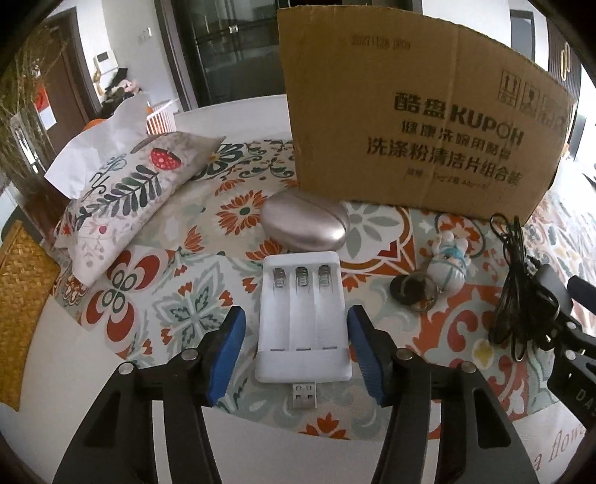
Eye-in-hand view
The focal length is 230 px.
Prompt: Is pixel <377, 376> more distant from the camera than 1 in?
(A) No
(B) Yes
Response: B

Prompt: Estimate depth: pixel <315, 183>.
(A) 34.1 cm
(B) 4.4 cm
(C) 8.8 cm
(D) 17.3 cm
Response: D

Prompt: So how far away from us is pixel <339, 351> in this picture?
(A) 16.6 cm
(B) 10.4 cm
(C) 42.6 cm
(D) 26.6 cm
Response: B

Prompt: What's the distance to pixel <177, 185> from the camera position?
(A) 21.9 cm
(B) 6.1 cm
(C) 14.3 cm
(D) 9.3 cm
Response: A

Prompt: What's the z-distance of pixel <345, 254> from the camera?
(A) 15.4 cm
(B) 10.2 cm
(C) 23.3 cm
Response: A

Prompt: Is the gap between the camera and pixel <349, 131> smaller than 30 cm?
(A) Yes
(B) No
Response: A

